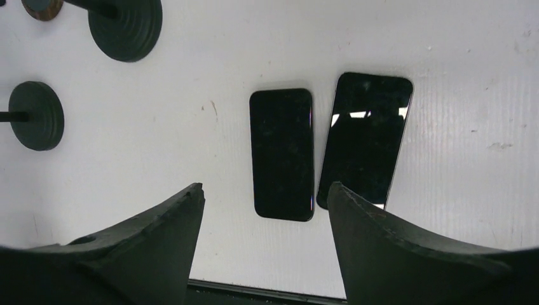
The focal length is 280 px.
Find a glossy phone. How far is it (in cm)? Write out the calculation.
Pixel: (366, 147)
Endpoints: (328, 137), (399, 149)
Apparent size = √((399 - 328)² + (149 - 137)²) = 72 px
True size ≈ 7.0 cm
Depth = focal length · true size / apparent size = 280 · 7.0 / 72 = 27.2 cm
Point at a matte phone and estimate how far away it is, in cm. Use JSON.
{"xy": [282, 152], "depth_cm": 30.5}
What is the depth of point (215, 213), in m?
0.358
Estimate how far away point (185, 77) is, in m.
0.342
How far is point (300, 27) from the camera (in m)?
0.283
